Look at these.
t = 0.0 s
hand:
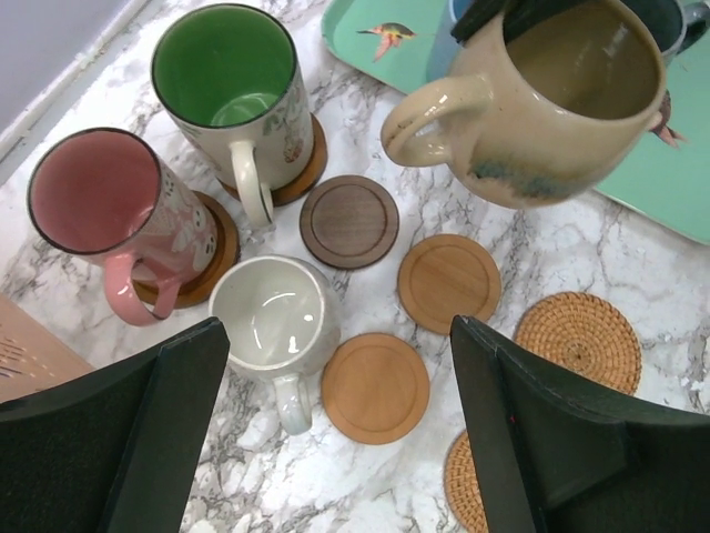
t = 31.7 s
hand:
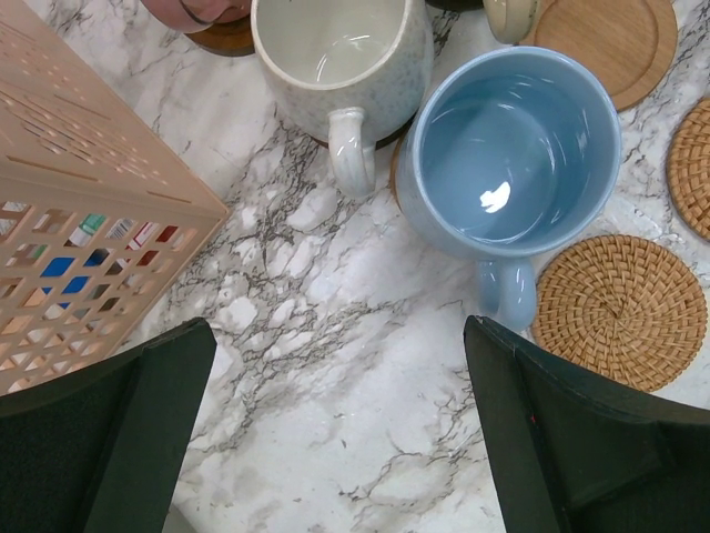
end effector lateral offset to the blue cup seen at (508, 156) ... Right 10.0 cm.
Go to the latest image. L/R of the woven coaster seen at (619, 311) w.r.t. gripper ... Right.
